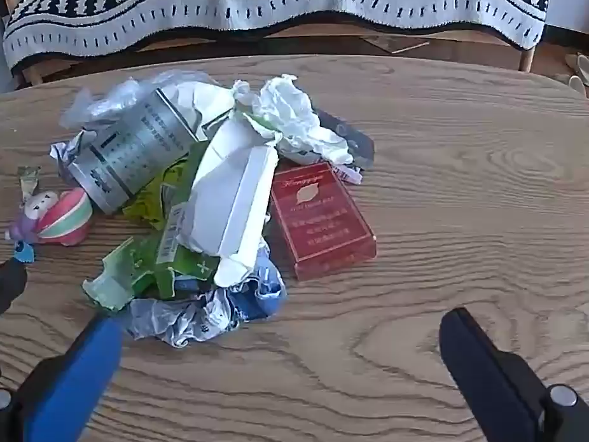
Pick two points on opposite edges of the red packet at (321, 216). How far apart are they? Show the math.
Actual span ≈ 5.5 cm
Endpoints: (281, 232), (355, 204)
Apparent span = √((355 - 281)² + (232 - 204)²) = 79 px
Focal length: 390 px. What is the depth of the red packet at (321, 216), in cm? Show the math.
Depth = focal length × actual span / apparent span = 390 × 5.5 / 79 = 27.2 cm
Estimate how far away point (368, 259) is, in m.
0.268
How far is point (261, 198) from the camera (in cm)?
23.1
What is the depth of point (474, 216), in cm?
28.6
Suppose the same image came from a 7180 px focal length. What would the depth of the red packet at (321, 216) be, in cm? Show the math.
Depth = focal length × actual span / apparent span = 7180 × 5.5 / 79 = 499.9 cm
